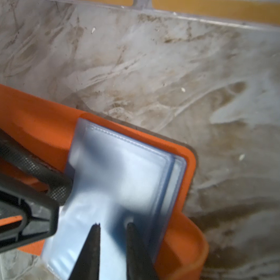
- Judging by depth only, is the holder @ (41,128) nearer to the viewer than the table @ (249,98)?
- no
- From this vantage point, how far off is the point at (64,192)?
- 107 mm
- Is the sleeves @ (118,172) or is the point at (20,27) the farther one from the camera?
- the point at (20,27)
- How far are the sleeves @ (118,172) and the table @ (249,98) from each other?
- 72 mm
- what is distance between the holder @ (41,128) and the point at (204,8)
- 115 mm
